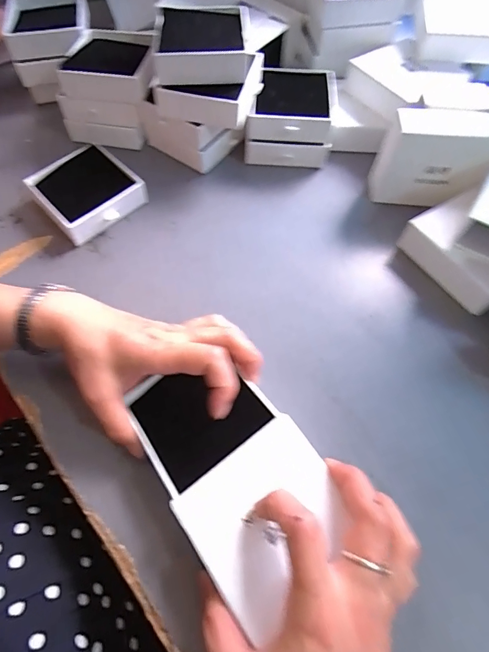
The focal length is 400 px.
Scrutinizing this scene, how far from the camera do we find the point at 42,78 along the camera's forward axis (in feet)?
1.42

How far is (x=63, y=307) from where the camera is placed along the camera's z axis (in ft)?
0.92

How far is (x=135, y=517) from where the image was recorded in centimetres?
29.4

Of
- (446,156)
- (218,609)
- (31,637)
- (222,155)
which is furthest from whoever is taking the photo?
(222,155)

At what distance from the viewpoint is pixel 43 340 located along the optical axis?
0.919ft

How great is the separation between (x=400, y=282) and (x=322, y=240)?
82 millimetres

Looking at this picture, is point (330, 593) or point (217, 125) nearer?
point (330, 593)

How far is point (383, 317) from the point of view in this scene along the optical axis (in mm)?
373

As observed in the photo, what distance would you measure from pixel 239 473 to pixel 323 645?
89 mm

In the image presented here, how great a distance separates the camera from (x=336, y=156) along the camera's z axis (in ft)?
1.46

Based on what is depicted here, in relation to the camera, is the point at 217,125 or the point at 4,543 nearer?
the point at 4,543

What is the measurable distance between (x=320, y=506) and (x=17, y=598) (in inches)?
8.29

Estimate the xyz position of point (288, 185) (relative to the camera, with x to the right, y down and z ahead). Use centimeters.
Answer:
(4.8, -15.7, 42.4)

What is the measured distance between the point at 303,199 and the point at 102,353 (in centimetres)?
25.8

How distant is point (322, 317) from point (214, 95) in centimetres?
22.6

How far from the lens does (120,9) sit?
0.66m

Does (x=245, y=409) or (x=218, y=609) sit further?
(x=245, y=409)

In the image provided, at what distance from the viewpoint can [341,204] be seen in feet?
1.35

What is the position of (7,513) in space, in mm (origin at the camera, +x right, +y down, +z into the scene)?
(-183, 140, 317)

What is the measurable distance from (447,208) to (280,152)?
175 mm

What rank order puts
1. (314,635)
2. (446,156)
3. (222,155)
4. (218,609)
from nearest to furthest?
(314,635) < (218,609) < (446,156) < (222,155)

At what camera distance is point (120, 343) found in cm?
27.0

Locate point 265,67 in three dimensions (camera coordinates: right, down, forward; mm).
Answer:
(24, -289, 407)
